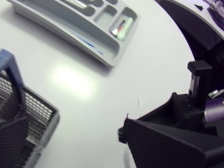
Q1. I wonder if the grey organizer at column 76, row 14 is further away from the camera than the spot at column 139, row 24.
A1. nope

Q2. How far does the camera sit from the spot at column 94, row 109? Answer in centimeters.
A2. 37.4 cm

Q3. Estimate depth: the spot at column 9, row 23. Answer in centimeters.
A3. 37.4 cm

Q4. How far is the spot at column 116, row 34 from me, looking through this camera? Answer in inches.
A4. 19.7 in

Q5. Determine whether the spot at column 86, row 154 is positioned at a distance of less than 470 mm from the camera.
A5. yep

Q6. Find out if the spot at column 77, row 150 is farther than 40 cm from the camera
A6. nope

